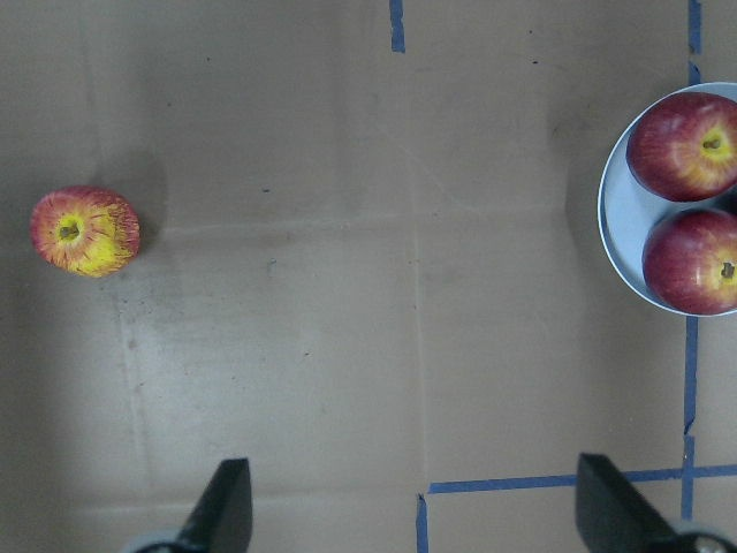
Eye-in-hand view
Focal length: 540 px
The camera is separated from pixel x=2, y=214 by 441 mm.
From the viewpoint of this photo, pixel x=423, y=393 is 459 mm away.
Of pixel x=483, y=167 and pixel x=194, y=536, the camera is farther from pixel x=483, y=167.
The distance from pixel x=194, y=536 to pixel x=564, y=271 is 392 mm.
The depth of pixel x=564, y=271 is 443 mm.
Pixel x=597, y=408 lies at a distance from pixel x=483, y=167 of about 229 mm.
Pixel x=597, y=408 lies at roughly 461 mm from the camera.
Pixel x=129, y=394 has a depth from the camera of 459 mm.
